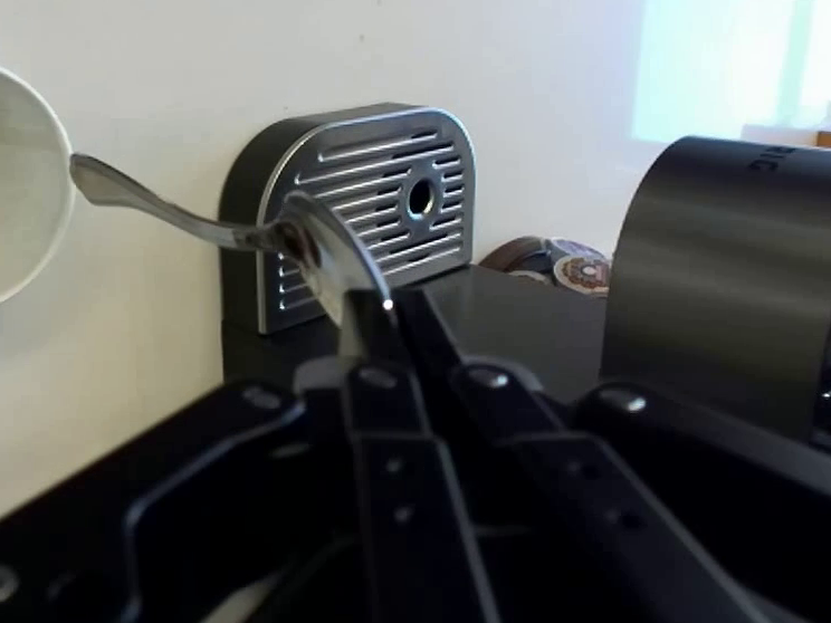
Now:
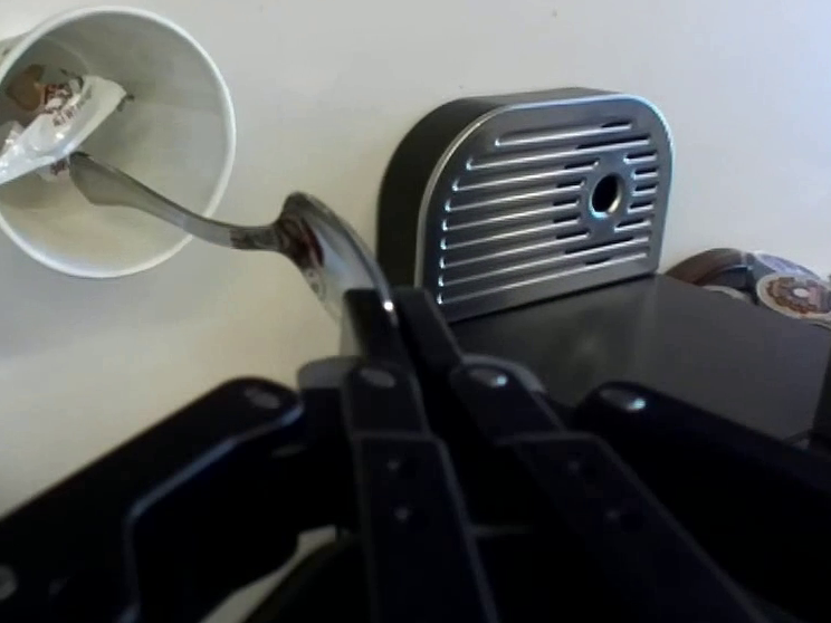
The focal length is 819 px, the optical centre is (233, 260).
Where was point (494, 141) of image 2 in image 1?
[318, 157]
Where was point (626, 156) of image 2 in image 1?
[434, 162]
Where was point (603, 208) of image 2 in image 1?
[419, 210]
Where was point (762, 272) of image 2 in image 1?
[558, 256]
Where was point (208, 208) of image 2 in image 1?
[54, 241]
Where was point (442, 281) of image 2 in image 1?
[283, 289]
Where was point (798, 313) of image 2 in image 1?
[588, 288]
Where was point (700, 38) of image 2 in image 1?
[488, 54]
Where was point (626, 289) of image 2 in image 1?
[445, 281]
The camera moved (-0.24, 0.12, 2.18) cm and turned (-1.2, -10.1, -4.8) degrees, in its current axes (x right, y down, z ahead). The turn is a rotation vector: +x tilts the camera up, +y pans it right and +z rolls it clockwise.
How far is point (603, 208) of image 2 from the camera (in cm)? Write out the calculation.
Match in image 1: (419, 210)
Lens distortion: small
With the camera's turn undone = (419, 210) rotated by (1.2, 10.1, 4.8) degrees = (584, 212)
Parallax in x = 584 - 603 = -19 px
Pixels from centre = 584 - 233 = 351 px
Depth = (focal length * move right - pixels from centre * move ahead) / parallax = (819 * (-0.24) - 351 * 2.18) / (-19) = (-196.56 - 765.18) / (-19) = -961.74 / (-19) = 50.6 cm
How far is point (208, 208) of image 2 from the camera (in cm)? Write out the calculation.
Match in image 1: (54, 241)
Lens distortion: small
With the camera's turn undone = (54, 241) rotated by (1.2, 10.1, 4.8) degrees = (204, 216)
Parallax in y = 216 - 208 = 8 px, too small to triangulate
Depth ≈ 28.9 cm
